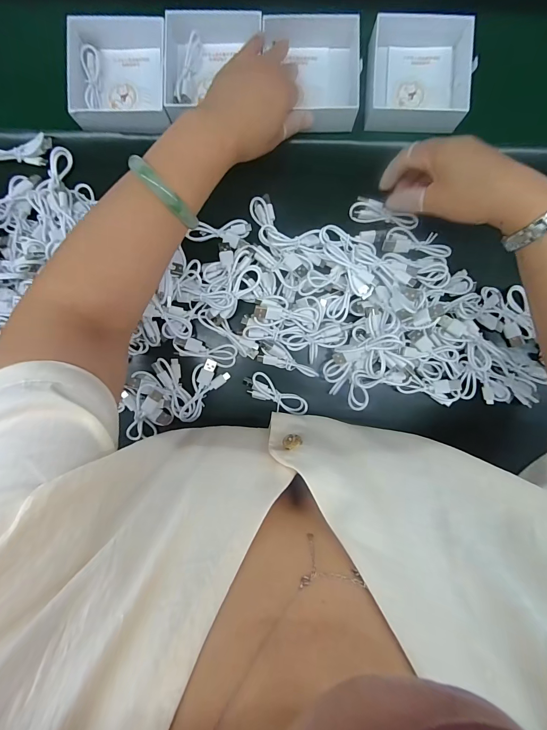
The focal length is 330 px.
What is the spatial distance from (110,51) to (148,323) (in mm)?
307

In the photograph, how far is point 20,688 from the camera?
4.52 inches

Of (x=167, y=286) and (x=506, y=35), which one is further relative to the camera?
(x=506, y=35)

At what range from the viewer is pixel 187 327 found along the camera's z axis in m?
0.368

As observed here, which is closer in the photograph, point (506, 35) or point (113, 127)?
point (113, 127)

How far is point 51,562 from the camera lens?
5.58 inches

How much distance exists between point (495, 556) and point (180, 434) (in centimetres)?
22.2

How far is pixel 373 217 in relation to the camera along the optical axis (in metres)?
0.367

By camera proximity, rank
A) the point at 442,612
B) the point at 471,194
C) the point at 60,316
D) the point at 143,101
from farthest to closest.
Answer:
the point at 143,101 > the point at 471,194 > the point at 60,316 > the point at 442,612

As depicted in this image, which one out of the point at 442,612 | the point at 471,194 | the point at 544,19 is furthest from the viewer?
the point at 544,19

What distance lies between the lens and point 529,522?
0.597 feet

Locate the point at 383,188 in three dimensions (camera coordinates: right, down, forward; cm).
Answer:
(11.5, -18.3, 34.8)

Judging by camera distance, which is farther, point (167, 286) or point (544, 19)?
point (544, 19)

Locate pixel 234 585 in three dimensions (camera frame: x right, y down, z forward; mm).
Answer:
(-19, 106, 161)

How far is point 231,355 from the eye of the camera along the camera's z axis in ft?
1.243

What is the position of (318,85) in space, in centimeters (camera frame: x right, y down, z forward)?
(5.1, -31.7, 37.9)

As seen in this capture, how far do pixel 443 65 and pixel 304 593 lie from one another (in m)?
0.522

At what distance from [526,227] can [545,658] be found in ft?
0.874

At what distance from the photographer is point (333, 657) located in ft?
0.460

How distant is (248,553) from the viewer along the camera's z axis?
177 mm

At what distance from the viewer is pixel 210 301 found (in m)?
0.353

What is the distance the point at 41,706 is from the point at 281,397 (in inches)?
11.24

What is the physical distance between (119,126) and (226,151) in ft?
0.561
